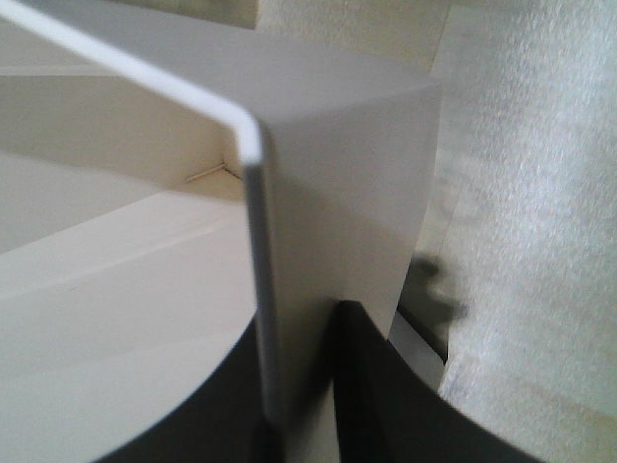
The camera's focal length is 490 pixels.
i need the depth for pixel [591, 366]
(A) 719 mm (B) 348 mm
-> A
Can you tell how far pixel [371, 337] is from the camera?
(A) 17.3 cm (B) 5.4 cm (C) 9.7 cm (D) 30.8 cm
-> C
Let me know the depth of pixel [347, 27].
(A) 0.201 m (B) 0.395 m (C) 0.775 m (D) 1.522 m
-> C
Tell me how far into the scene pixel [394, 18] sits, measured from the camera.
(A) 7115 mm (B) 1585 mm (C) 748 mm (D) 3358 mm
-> C
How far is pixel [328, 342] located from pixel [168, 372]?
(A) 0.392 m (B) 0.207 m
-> B
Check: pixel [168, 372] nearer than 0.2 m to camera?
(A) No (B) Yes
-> A
